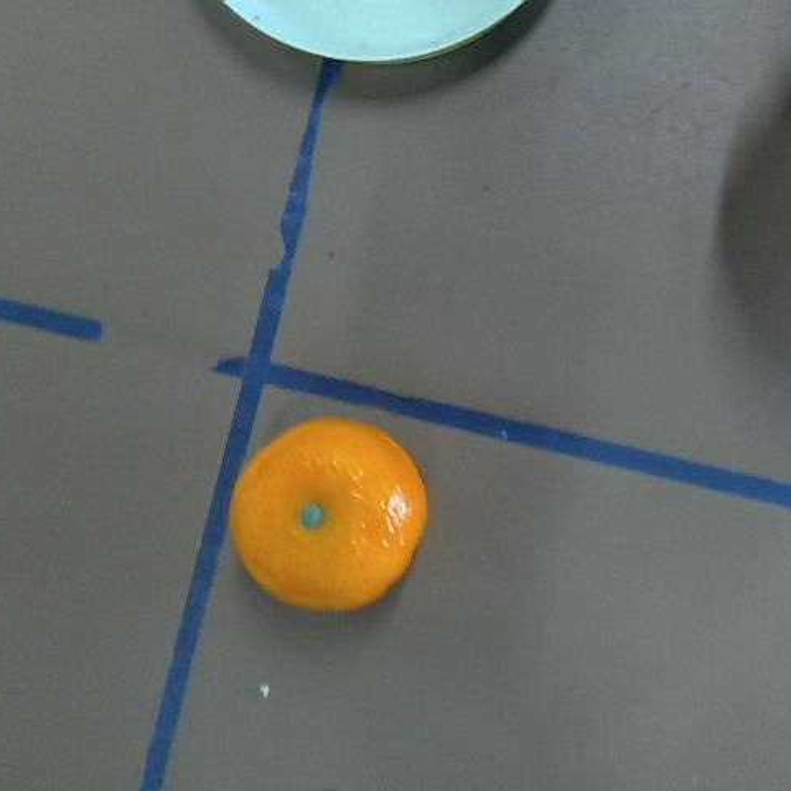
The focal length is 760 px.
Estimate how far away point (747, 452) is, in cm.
32.7
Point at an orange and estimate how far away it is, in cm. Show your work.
Position in the image: (330, 501)
Opposite edges: (259, 584), (398, 445)
Apparent span = sqrt((398 - 259)^2 + (584 - 445)^2) = 197 px
Real span: about 7.3 cm
Distance = focal length * real span / apparent span = 760 * 7.3 / 197 = 28.2 cm
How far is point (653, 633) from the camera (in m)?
0.324
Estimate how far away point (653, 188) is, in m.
0.334
